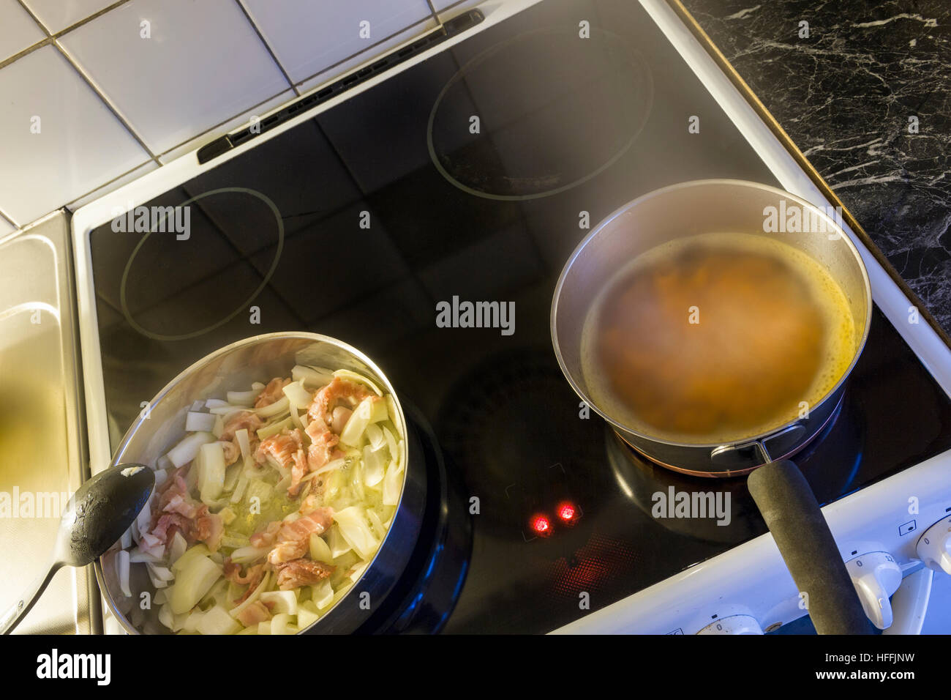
I'm about to grab the saucepan at [756, 382]. How wide is it in cm? Tell me briefly. -> The width of the saucepan at [756, 382] is 20.3 cm.
Set the gripper width for the saucepan rim at [687, 187]: how wide is it in cm? Tell me briefly. -> The saucepan rim at [687, 187] measures 21.2 cm across.
I need the width of the chopped onion at [193, 583]. Answer in cm. Tell me briefly. -> The chopped onion at [193, 583] is roughly 2.4 cm across.
For the log: distance between the saucepan rim at [687, 187] and the saucepan at [756, 382] in cm? Use a full sentence. -> The estimated distance from the saucepan at [756, 382] to the saucepan rim at [687, 187] is 13.9 cm.
To grasp the black pan handle at [807, 547], what opening width is needed in cm? Use a full sentence. -> The span of the black pan handle at [807, 547] from edge to edge is 2.9 cm.
How far does the camera sit from the black pan handle at [807, 547] in cm? Use a full sentence. -> From where the picture was taken, the black pan handle at [807, 547] is about 57.1 cm away.
Exceeds 7.7 cm in width: the boiling liquid in saucepan at [716, 338]? (yes/no) -> yes
How far from the chopped onion at [193, 583] is the boiling liquid in saucepan at [716, 338] in cm? Use a full sentence. -> Measured point to point, the boiling liquid in saucepan at [716, 338] and the chopped onion at [193, 583] are 39.5 cm apart.
